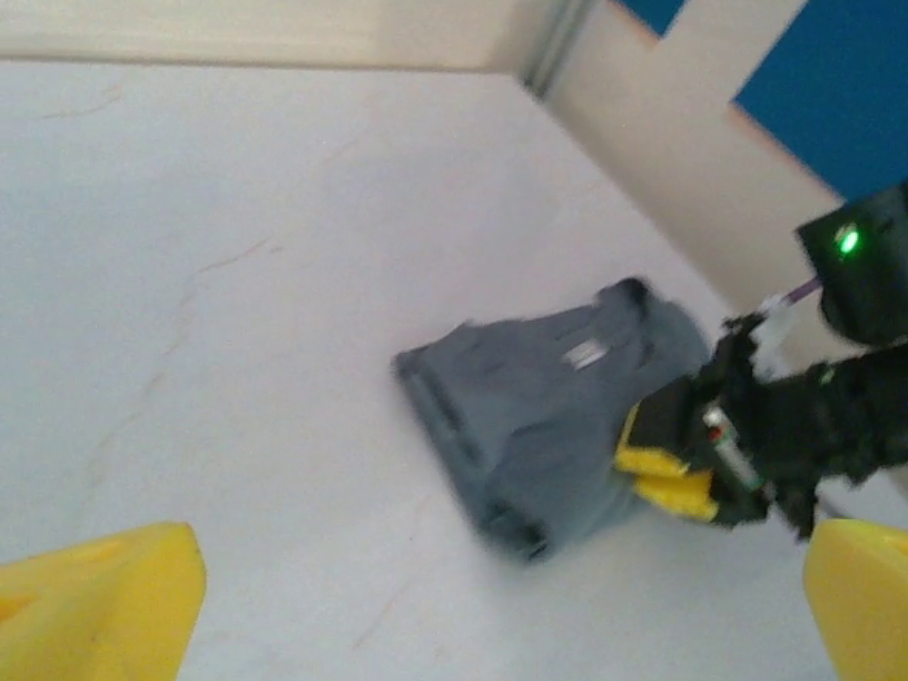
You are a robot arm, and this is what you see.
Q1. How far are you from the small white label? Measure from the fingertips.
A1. Distance is 36.2 centimeters.

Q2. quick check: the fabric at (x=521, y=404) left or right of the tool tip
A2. Easy: right.

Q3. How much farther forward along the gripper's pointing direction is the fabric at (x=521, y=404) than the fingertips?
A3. Looks like 25.9 centimeters.

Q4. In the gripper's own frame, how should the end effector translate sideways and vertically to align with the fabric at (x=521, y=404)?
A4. It's 1.4 centimeters to the right and 14.0 centimeters down in the gripper's frame.

